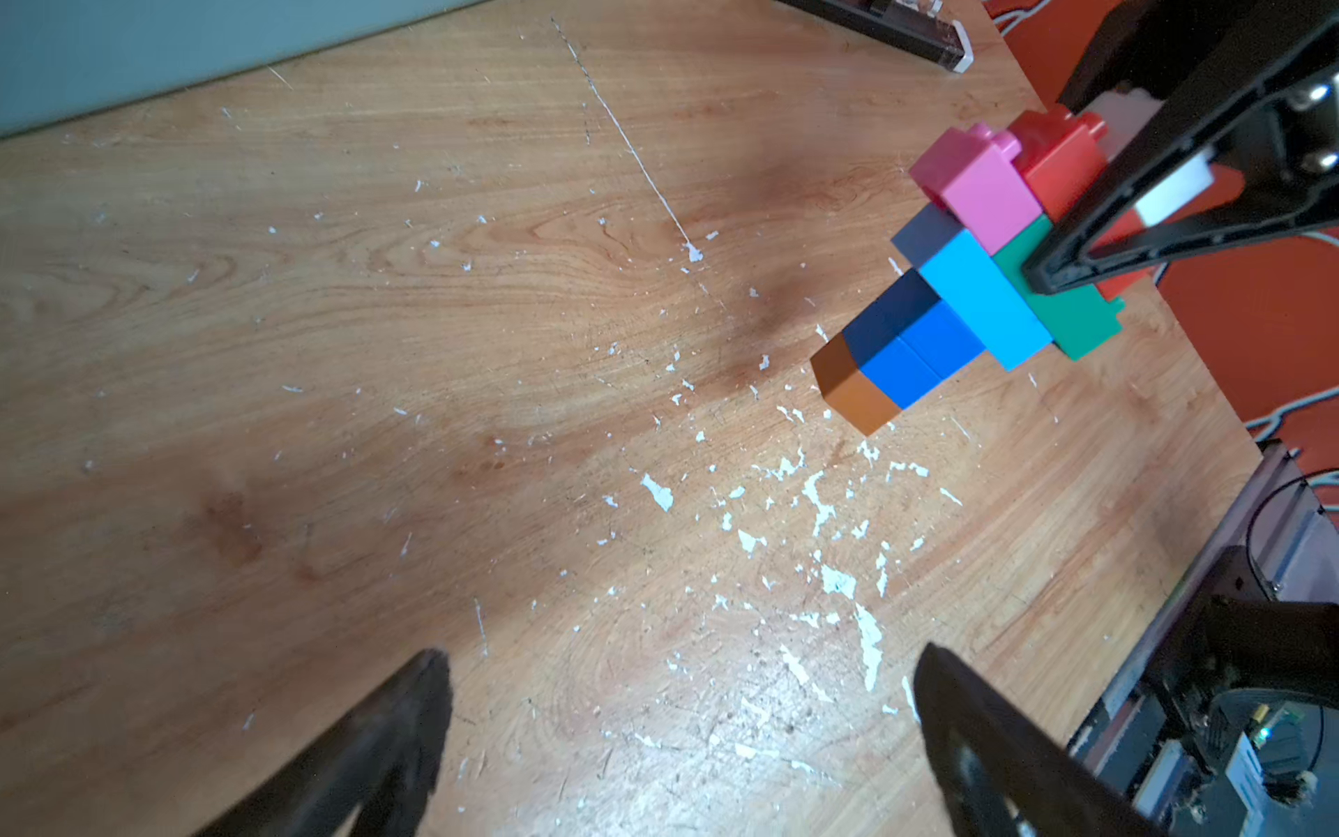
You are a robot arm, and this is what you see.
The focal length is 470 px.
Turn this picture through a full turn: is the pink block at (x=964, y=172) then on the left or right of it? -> right
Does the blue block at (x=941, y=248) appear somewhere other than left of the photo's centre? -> yes
